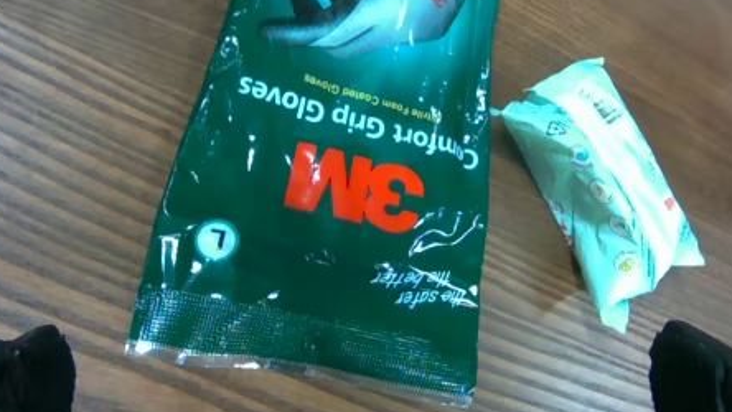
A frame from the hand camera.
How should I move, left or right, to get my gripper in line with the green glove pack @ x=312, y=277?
left
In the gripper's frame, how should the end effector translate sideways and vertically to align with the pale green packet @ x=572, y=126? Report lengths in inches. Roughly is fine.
right: 4 in; down: 1 in
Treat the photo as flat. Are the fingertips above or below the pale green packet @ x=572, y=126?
below
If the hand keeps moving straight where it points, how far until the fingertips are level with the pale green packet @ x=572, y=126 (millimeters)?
approx. 165 mm
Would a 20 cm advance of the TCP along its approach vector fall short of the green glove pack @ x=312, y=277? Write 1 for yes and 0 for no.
0
